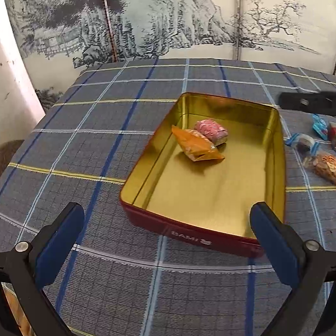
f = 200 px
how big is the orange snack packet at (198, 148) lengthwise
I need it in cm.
close to 7.2 cm
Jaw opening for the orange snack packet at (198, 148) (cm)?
Maybe 3.9 cm.
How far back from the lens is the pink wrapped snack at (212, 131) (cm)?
Approximately 30.3 cm.
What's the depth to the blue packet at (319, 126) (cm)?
It's roughly 30.4 cm from the lens.
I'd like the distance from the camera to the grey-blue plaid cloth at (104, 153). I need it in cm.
It's roughly 32.6 cm from the lens.
